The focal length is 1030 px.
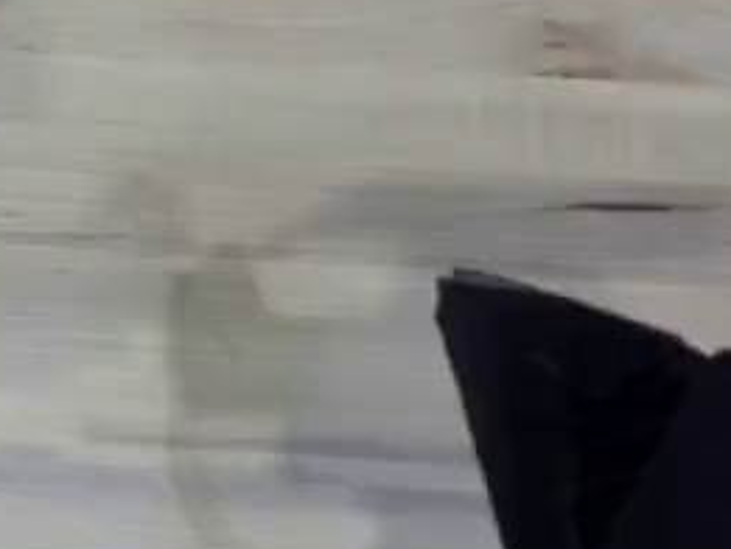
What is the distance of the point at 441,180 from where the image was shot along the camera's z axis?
0.482m

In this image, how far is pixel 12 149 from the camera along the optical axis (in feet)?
1.508

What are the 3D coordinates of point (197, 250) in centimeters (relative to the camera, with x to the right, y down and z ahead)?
(-7.8, -1.1, 47.0)

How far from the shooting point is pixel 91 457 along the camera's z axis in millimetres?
466

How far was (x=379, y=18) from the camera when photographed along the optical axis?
47.7 centimetres

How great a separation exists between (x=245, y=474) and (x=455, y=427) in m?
0.098

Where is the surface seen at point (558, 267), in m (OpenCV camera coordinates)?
(0.086, -0.004, 0.488)

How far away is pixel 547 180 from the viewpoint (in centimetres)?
48.7

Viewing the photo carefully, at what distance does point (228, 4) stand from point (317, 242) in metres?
0.119

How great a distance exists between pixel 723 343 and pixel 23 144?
0.333 metres

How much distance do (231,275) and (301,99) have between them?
0.289ft

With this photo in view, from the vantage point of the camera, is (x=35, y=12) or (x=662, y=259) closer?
(x=35, y=12)

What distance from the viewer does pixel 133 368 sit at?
0.467 meters

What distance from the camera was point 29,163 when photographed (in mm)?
461

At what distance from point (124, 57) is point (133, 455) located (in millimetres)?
186

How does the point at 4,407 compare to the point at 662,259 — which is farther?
the point at 662,259

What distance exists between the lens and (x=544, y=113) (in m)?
0.486

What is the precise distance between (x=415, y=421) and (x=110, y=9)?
0.238 meters

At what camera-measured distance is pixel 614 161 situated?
1.607ft

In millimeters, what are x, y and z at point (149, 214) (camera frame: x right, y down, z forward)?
(-100, -28, 467)
